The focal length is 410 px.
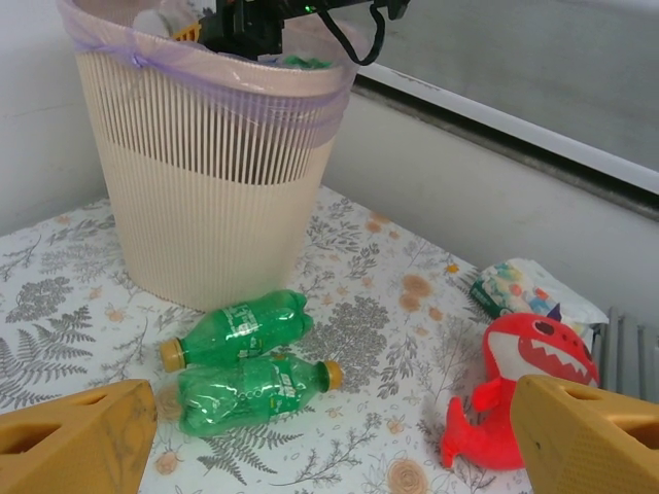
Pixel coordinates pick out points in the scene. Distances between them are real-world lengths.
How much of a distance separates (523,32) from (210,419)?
65.4cm

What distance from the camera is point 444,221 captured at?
818mm

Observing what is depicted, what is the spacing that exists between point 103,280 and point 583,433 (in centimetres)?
52.5

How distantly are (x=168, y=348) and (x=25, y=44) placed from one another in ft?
1.341

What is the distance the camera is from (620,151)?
23.39 inches

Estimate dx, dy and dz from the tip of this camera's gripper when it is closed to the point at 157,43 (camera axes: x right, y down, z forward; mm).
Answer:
(-119, -177, 188)

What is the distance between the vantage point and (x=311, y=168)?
38.8 centimetres

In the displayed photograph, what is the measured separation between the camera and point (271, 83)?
296 millimetres

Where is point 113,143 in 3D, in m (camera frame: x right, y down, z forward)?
(-0.187, -0.092, 0.357)

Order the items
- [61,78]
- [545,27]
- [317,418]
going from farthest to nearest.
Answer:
[545,27], [61,78], [317,418]

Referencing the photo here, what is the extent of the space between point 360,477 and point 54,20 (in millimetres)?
625

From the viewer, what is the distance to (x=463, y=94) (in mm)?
676

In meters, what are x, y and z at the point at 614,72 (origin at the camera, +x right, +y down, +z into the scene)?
(0.401, -0.242, 0.557)

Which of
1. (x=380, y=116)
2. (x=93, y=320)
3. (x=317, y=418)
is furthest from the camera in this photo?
(x=380, y=116)

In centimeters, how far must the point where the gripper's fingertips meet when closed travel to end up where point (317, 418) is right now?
34.8

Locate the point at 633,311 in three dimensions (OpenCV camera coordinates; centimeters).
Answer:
(53.0, 11.0, 68.9)

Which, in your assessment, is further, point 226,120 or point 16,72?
point 16,72

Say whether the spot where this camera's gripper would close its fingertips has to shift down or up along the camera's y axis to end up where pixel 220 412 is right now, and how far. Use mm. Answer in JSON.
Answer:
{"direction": "down", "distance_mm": 107}

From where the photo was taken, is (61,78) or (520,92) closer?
(61,78)

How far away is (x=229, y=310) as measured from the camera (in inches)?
16.47

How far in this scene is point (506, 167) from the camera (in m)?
0.708

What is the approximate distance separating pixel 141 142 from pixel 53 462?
324 millimetres

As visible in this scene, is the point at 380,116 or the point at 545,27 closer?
the point at 545,27

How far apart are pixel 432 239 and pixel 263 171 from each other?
0.574 meters

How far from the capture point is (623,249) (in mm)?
660

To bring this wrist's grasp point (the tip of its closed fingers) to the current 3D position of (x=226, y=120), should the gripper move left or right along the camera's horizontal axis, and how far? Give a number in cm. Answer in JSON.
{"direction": "left", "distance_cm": 7.8}

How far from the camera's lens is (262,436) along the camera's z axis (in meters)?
0.386
